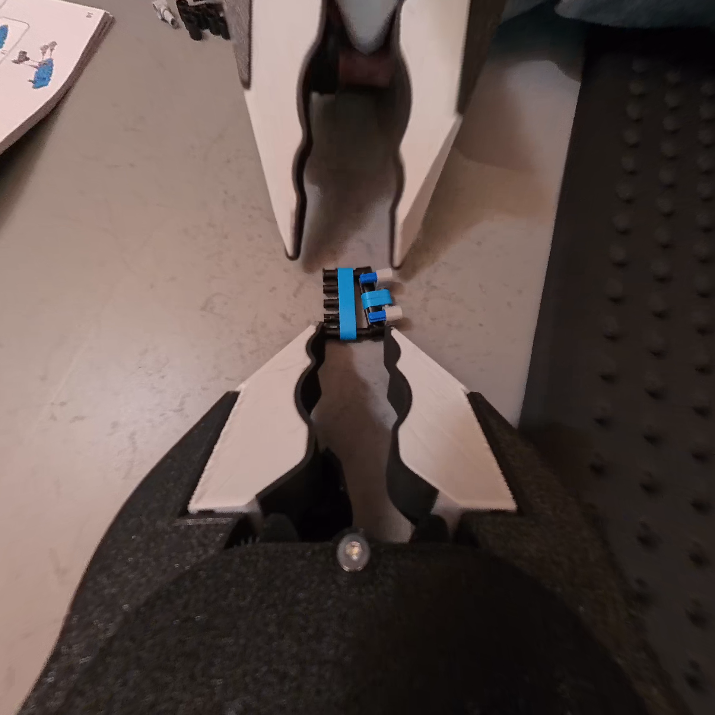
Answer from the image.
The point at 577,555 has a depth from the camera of 5.5 cm.
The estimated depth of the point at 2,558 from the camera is 11.9 cm.
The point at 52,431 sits 13.1 cm from the camera.
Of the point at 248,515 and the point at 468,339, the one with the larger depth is the point at 468,339.
